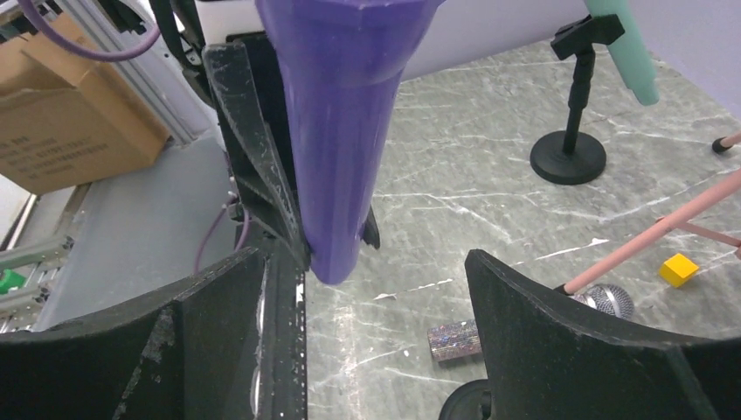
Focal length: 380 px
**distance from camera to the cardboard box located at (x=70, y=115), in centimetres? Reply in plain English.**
The distance between the lens and the cardboard box located at (x=70, y=115) is 76.3 centimetres.

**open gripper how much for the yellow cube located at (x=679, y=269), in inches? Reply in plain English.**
The physical width of the yellow cube located at (x=679, y=269) comes out to 1.4 inches.

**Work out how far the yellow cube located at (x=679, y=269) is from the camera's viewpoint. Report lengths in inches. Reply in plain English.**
The yellow cube located at (x=679, y=269) appears at a camera distance of 17.2 inches.

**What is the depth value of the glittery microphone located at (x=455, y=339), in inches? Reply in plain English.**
Relative to the camera, the glittery microphone located at (x=455, y=339) sits at a depth of 17.3 inches.

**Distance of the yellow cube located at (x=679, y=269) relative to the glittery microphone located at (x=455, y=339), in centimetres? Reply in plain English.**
Measured in 3D, the distance from the glittery microphone located at (x=455, y=339) to the yellow cube located at (x=679, y=269) is 27.3 centimetres.

